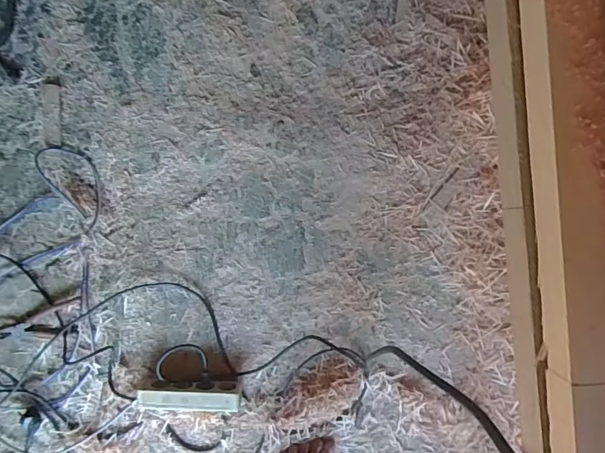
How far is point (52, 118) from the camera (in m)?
0.920
